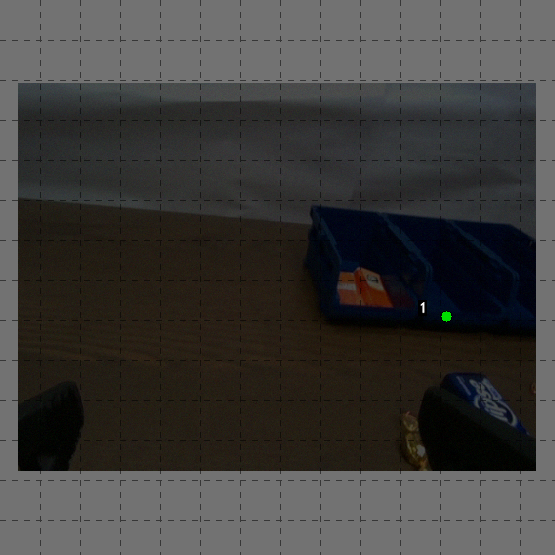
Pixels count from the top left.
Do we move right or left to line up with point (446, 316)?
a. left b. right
b. right
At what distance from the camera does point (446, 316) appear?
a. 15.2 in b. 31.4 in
a. 15.2 in
